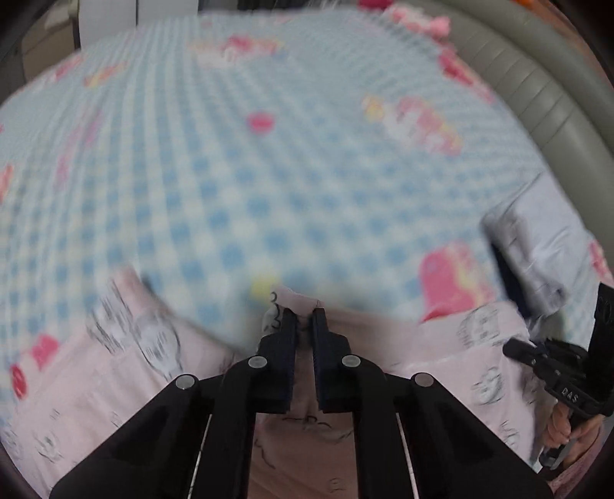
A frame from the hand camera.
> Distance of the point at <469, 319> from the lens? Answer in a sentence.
The camera is separated from the point at <469, 319> by 14.5 cm.
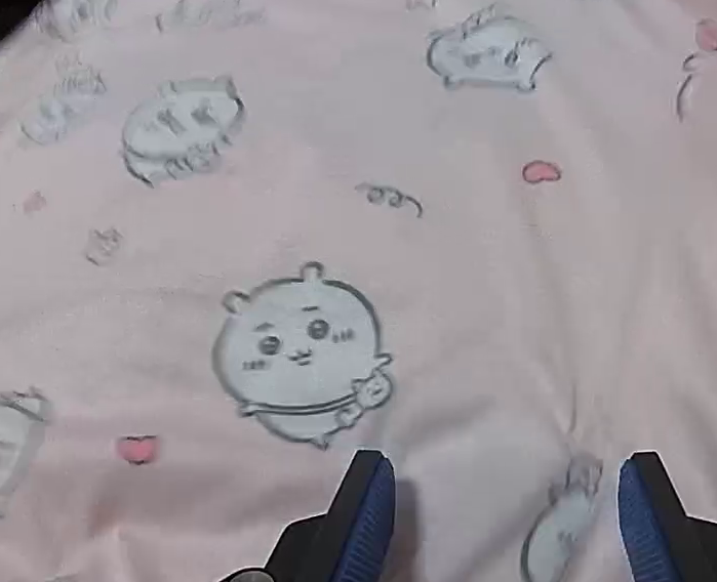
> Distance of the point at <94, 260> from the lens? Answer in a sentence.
The camera is separated from the point at <94, 260> by 16.7 cm.
